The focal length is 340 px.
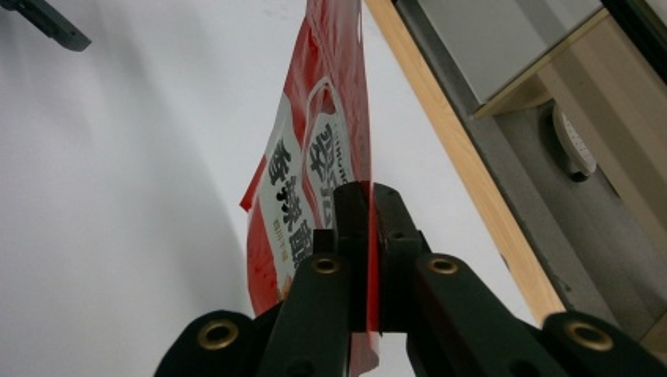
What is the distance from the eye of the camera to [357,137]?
0.097 metres

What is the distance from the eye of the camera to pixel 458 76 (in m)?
1.556

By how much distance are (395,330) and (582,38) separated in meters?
1.473

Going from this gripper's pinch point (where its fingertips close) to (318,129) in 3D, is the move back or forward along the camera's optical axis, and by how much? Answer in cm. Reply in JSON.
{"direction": "forward", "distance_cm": 3.0}

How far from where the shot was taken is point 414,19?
1.666 metres

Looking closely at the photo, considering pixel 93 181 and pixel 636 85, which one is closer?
pixel 93 181

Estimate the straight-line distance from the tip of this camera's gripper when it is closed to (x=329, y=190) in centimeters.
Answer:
2.2

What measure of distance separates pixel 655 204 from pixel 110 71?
148.3cm

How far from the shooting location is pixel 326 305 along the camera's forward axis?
0.060 m

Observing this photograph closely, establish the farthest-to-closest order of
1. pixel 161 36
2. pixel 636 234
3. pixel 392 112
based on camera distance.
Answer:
pixel 636 234 → pixel 392 112 → pixel 161 36

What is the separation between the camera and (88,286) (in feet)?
0.853

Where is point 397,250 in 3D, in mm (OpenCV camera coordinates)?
(14, 14, 76)

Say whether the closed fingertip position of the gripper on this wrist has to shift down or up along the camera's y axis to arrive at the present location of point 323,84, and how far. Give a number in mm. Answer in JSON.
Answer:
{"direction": "up", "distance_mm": 47}

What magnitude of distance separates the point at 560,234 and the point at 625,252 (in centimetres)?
41.1

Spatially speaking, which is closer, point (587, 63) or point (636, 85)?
point (636, 85)

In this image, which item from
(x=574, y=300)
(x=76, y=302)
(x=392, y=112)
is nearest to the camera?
(x=76, y=302)

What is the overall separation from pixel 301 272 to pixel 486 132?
5.489 feet

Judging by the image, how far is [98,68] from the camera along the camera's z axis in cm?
33.6

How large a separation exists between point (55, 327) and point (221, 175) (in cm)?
17.2

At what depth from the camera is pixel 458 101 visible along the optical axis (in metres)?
1.574

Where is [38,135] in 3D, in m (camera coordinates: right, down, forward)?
(-0.252, -0.045, 0.290)

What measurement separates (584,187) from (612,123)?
641 millimetres

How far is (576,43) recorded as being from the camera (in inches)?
46.32

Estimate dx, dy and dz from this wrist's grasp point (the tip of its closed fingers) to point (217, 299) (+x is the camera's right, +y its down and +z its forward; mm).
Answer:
(-106, 87, 175)

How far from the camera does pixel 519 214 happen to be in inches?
55.77

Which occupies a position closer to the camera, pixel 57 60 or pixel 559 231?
pixel 57 60

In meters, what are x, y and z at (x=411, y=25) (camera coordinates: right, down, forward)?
(0.390, -0.808, 1.692)
